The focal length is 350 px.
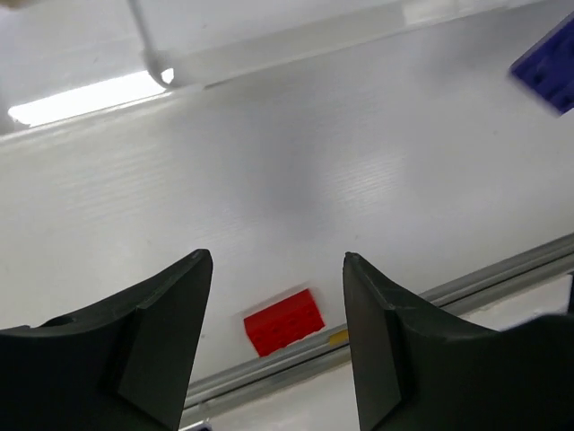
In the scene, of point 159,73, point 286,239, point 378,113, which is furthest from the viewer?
point 286,239

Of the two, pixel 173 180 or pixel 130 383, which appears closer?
pixel 130 383

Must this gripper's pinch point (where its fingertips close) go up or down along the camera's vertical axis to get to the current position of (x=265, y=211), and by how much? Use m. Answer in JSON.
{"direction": "up", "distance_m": 0.022}

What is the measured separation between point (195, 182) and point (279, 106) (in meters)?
0.080

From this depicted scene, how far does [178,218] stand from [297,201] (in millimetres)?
90

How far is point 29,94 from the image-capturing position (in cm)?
20.8

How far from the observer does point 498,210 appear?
0.329 m

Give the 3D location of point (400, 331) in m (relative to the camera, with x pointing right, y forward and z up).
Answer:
(0.022, 0.069, -0.022)

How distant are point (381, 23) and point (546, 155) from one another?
8.04 inches

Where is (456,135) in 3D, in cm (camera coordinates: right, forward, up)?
(14.0, 28.8, 6.9)

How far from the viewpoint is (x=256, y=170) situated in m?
0.260

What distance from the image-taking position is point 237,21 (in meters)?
0.218

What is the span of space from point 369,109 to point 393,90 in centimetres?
2.3

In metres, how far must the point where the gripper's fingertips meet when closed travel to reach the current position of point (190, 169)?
0.127

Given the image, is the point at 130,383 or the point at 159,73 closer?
the point at 130,383

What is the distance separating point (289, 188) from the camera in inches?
10.67

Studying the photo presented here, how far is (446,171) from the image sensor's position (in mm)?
299

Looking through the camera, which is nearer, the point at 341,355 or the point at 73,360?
the point at 73,360

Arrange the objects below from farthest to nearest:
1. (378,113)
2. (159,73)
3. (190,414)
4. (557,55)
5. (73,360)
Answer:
(190,414), (378,113), (159,73), (557,55), (73,360)

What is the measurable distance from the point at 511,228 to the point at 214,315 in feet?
0.964

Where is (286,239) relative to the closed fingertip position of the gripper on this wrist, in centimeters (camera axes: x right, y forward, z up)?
(0.6, 13.7, 0.0)

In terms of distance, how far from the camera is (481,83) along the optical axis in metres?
0.276

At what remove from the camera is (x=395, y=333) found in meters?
0.072

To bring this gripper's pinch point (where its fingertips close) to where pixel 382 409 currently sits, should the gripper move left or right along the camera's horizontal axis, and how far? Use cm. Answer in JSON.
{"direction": "right", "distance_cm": 2.8}

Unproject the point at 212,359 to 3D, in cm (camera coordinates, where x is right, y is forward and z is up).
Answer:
(-6.7, 31.5, -12.6)

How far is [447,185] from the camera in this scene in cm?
30.5

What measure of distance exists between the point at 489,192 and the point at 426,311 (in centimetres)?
28.3
